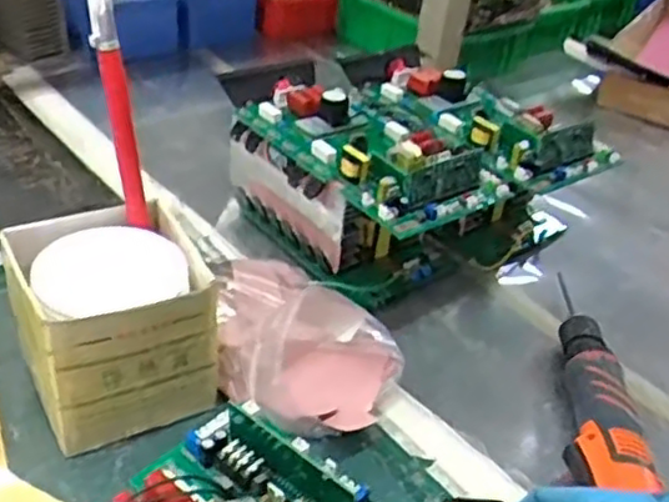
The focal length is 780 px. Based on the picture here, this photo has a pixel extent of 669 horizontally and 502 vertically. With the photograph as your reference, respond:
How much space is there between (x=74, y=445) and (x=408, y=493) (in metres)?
0.212

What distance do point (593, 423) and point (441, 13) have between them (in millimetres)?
512

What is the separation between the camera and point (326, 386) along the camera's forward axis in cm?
56.3

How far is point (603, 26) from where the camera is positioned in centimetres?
111.2

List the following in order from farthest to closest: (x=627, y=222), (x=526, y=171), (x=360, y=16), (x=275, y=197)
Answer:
1. (x=360, y=16)
2. (x=627, y=222)
3. (x=275, y=197)
4. (x=526, y=171)

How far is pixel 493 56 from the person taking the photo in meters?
1.007

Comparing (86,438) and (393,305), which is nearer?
(86,438)

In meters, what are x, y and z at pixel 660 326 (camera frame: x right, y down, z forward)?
(0.283, 0.065, 0.677)

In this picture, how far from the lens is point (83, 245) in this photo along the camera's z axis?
19.54 inches

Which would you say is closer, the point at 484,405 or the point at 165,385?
the point at 165,385

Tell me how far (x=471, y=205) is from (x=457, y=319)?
0.099 metres

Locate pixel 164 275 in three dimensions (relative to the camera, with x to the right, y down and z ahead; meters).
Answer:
(-0.108, 0.015, 0.500)

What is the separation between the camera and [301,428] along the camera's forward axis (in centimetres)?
52.2

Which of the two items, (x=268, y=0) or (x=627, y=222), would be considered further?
(x=268, y=0)

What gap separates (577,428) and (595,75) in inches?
23.36

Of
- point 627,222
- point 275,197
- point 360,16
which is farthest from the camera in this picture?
point 360,16

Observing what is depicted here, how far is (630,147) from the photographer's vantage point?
1032mm

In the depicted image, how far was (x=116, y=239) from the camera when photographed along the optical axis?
1.668ft

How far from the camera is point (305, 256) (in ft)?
2.224

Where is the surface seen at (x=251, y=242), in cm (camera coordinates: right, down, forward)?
(-7.6, -0.7, 72.1)

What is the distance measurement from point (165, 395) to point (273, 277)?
0.146 m

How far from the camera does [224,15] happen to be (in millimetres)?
1037

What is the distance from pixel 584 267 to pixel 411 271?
6.84 inches
